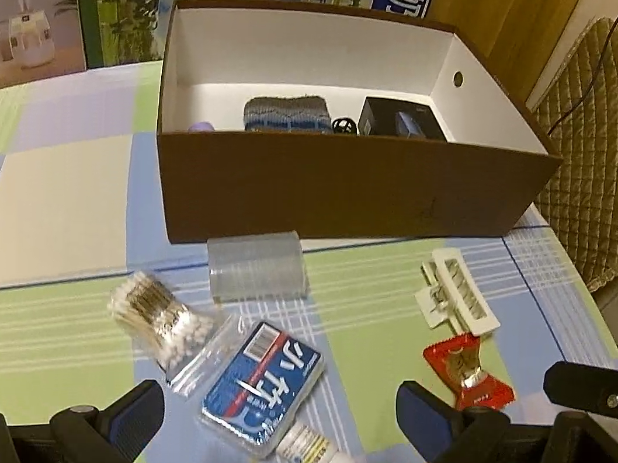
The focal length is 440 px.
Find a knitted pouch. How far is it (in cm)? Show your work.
Pixel: (285, 112)
Edges: (243, 114), (329, 114)
Size in pixels = 329 − 243 = 86 px
Real size ≈ 8.9 cm
Depth = focal length × real size ÷ size in pixels = 440 × 8.9 ÷ 86 = 45.5 cm
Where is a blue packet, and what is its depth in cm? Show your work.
Pixel: (263, 389)
Edges: (229, 362), (297, 411)
Size in pixels = √((297 − 229)² + (411 − 362)²) = 84 px
Real size ≈ 5.4 cm
Depth = focal length × real size ÷ size in pixels = 440 × 5.4 ÷ 84 = 28.3 cm
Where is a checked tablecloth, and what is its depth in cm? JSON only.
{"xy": [29, 215], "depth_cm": 35.3}
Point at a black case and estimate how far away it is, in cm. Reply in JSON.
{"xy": [400, 121], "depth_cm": 41.8}
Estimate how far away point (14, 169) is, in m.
0.380
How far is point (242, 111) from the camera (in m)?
0.464
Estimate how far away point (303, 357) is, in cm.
28.7
